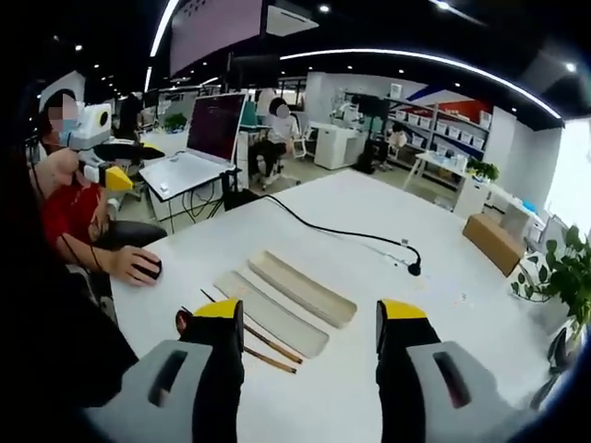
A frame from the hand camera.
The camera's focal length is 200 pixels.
Where along the depth axis is the case halves at (300, 288), counting from the camera?
a) 72.5 cm
b) 147.5 cm
c) 35.7 cm
d) 300.0 cm
Answer: c) 35.7 cm
I'm trying to tell which is farther from the camera, the spot at (265, 164) or the spot at (286, 347).
a) the spot at (265, 164)
b) the spot at (286, 347)
Answer: a) the spot at (265, 164)
dist the spot at (199, 103) to the spot at (232, 279)?
a) 71.4 cm
b) 31.4 cm
c) 107.5 cm
d) 47.4 cm
Answer: a) 71.4 cm
Looking at this photo, is the spot at (315, 233) or the spot at (199, 103) farther from where the picture was taken?
a) the spot at (199, 103)
b) the spot at (315, 233)
Answer: a) the spot at (199, 103)
is the spot at (428, 261) behind the spot at (232, 279) depth-wise
a) No
b) Yes
Answer: b) Yes
What distance separates the spot at (286, 147) from the camera?
a) 408.3 cm
b) 73.5 cm
c) 130.1 cm
d) 230.5 cm
Answer: d) 230.5 cm
need distance the case halves at (300, 288) to the spot at (265, 164)
a) 488.4 cm
b) 1059.9 cm
c) 225.0 cm
Answer: c) 225.0 cm
